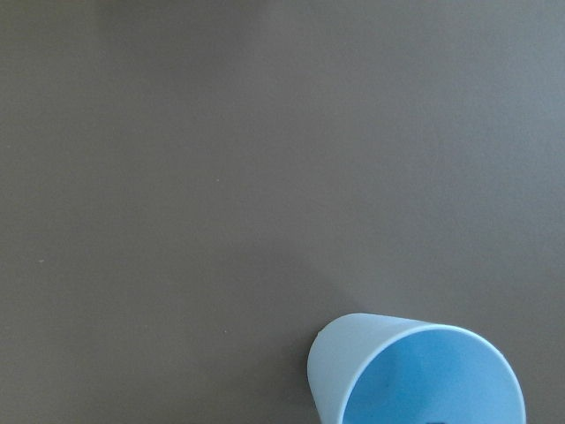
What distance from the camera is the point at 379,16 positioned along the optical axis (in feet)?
0.809

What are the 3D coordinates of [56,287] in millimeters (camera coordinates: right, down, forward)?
(-113, 36, 204)

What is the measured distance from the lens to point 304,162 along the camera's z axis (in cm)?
23.2

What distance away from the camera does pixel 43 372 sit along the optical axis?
0.201 meters

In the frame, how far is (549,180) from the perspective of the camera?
263 mm

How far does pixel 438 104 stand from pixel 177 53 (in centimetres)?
15.6

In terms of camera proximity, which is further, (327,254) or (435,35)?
(435,35)

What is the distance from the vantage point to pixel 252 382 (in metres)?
0.220

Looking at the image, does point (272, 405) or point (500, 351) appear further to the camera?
point (500, 351)

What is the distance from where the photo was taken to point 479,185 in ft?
0.829

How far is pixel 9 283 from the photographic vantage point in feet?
0.657

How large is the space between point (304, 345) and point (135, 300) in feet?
0.305

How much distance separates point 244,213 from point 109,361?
0.102 m

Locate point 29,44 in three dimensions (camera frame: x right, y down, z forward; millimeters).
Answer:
(-130, -87, 209)

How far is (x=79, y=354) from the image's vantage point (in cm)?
20.5

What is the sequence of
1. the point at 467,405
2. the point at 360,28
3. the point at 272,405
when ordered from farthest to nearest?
the point at 360,28 > the point at 272,405 > the point at 467,405

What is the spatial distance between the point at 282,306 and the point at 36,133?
0.155 m

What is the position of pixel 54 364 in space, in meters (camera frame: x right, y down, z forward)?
(-0.113, 0.074, 0.202)

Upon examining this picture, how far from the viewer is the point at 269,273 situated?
225mm

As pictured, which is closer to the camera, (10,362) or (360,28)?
(10,362)

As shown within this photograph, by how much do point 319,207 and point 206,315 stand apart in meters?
0.085

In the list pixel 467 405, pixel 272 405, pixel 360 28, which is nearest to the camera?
pixel 467 405

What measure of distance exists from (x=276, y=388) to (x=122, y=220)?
12.1 centimetres
